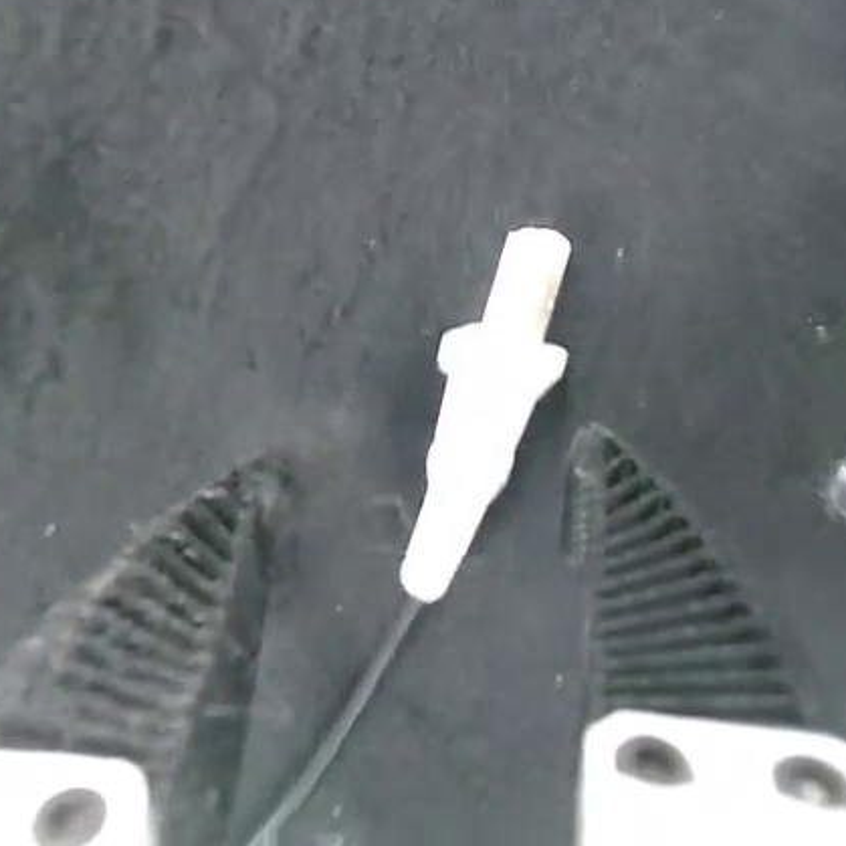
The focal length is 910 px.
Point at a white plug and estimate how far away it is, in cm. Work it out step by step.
Pixel: (489, 406)
Opposite edges: (414, 525), (564, 237)
Size in the image = sqrt((564 - 414)^2 + (525 - 237)^2) = 325 px
Actual size ≈ 5.0 cm
Distance = focal length * actual size / size in the image = 910 * 5.0 / 325 = 14.0 cm
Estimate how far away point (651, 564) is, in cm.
10.5
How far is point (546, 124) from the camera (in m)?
0.127
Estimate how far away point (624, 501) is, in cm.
11.6
